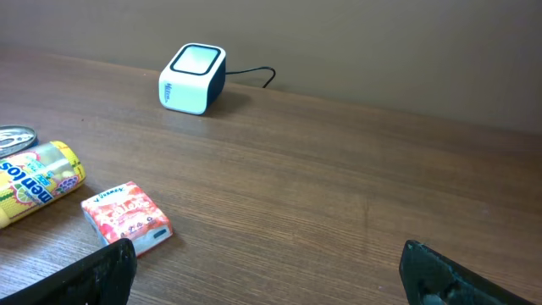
Question: You're trying to reach the can at (42, 173). Move left or right?
Answer: left

Question: How far to go forward till I'm level with the can at (42, 173)?
Answer: 0.160 metres

